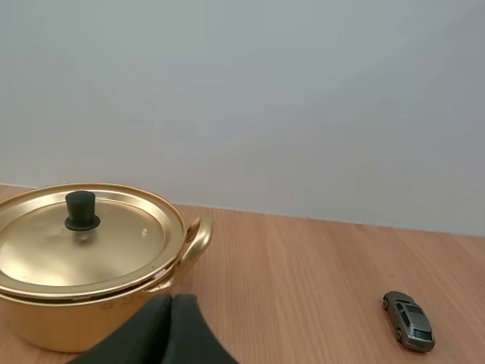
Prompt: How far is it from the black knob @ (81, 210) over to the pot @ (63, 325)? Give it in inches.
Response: 3.3 inches.

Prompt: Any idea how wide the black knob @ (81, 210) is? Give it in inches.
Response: 0.8 inches.

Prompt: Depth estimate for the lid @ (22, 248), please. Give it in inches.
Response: 10.3 inches.

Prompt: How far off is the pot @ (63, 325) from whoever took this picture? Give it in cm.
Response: 24.4 centimeters.

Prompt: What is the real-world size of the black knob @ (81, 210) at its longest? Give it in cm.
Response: 3.0 centimeters.

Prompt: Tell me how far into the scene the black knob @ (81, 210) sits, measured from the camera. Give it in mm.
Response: 274 millimeters.

